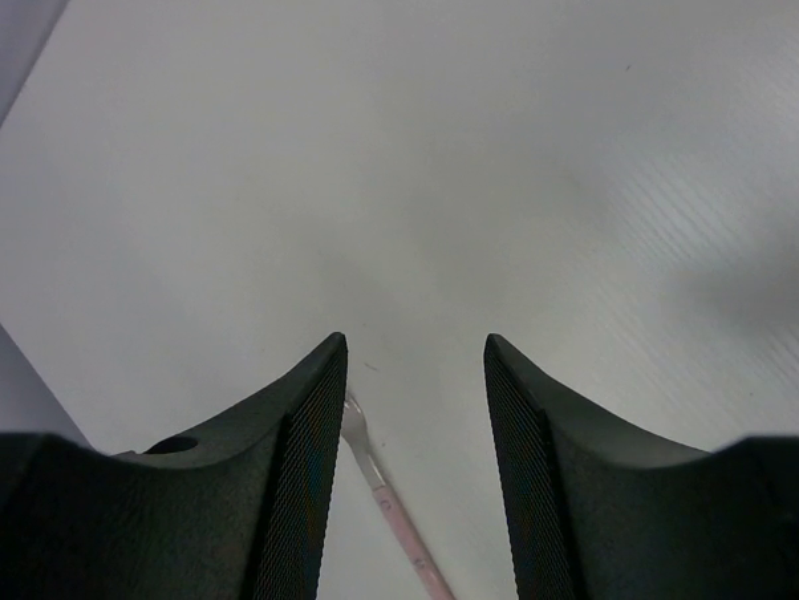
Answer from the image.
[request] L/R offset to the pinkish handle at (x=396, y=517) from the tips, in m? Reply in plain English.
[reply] The left/right gap between the gripper fingers and the pinkish handle at (x=396, y=517) measures 0.017 m to the left.
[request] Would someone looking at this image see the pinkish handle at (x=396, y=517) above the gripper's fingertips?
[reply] No.
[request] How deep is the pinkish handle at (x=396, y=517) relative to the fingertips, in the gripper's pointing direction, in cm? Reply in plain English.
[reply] The pinkish handle at (x=396, y=517) lies ahead of the gripper tips, along the gripper axis, by 2.3 cm.
